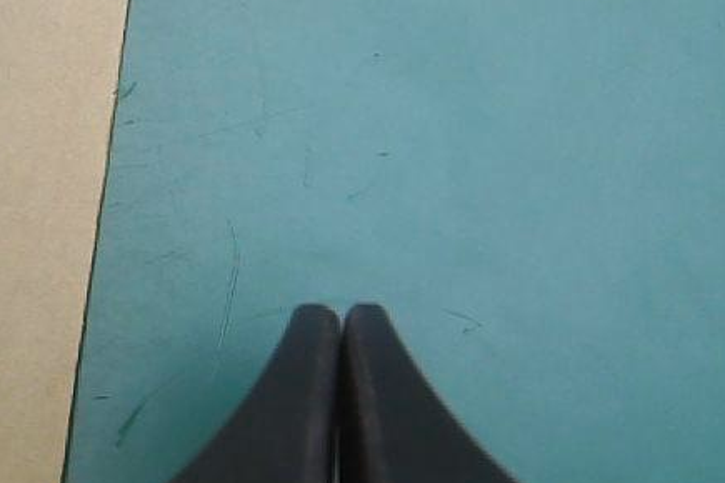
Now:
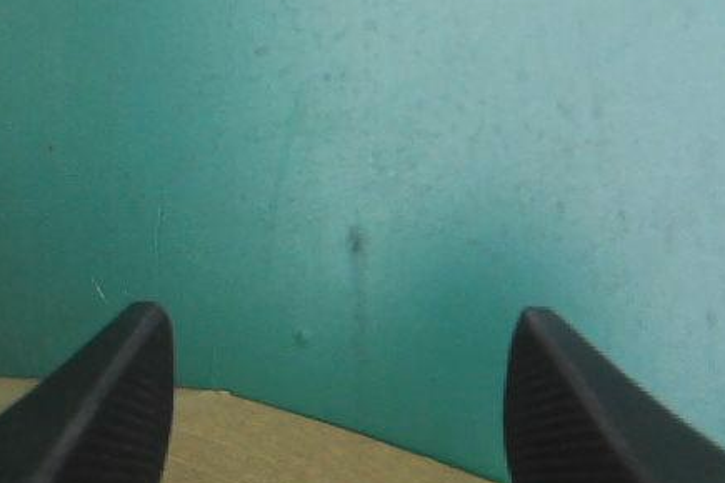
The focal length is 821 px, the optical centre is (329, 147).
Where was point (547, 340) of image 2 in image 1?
on the gripper
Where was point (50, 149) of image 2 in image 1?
out of view
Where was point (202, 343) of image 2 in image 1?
out of view
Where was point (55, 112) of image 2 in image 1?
out of view
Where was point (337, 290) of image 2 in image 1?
out of view
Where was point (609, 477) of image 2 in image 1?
on the gripper
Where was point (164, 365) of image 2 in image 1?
on the gripper
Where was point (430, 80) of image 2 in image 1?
out of view
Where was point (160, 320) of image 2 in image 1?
on the gripper
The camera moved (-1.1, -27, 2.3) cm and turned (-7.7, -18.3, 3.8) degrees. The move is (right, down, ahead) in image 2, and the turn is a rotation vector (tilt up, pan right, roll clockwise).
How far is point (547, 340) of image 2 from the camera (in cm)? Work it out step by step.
Same point in image 1: it moves with the camera, so can't triangulate
Depth: about 10.6 cm
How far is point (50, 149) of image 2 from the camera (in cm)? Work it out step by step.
Same point in image 1: out of view, so can't triangulate
Depth: about 30.7 cm
